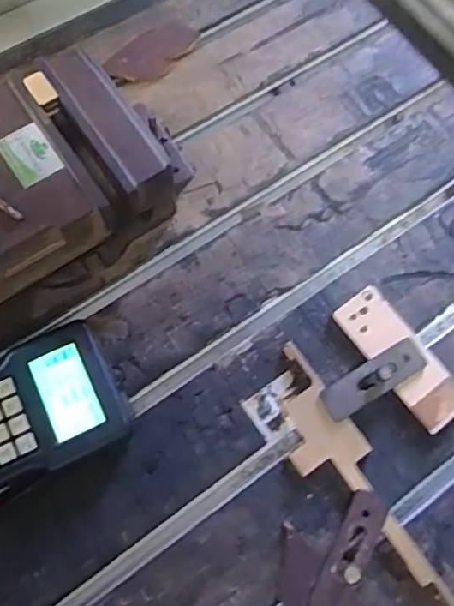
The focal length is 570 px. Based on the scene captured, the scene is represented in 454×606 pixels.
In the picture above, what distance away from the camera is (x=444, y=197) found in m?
0.581

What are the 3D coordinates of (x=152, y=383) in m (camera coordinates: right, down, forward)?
(-0.066, 0.072, 0.516)

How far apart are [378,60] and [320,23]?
0.261 feet

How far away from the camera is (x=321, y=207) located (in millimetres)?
565

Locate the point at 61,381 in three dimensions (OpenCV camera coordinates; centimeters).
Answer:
(-13.7, 6.5, 47.6)

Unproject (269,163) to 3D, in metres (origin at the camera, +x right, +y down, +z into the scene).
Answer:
(0.043, -0.143, 0.576)

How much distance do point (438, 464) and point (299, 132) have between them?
34.5 centimetres

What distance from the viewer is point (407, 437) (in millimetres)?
504

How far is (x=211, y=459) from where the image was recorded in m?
0.491

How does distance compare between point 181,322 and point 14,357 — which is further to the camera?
point 181,322

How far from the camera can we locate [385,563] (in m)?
0.471

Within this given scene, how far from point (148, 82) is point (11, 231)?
255 mm

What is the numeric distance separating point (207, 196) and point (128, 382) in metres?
0.197

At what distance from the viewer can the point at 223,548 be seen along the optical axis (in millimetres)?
469

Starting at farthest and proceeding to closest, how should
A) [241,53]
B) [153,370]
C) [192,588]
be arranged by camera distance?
1. [241,53]
2. [153,370]
3. [192,588]

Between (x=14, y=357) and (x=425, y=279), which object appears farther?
(x=425, y=279)

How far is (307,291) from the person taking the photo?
0.545m

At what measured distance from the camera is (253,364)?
519 millimetres

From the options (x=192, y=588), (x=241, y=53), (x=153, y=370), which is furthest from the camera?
(x=241, y=53)

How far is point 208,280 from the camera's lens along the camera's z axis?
534 millimetres

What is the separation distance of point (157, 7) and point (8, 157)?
295mm

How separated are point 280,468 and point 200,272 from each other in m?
0.187

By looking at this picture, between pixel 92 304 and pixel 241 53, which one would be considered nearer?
pixel 92 304
